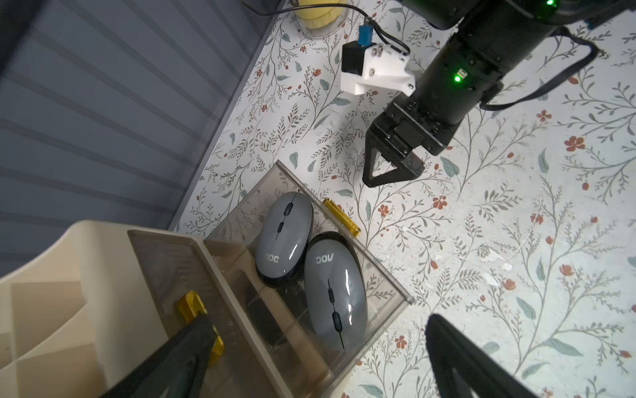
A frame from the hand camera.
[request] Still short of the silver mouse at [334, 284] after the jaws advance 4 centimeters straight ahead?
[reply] yep
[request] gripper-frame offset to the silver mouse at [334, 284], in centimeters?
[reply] 1.6 centimeters right, 7.9 centimeters down, 9.6 centimeters forward
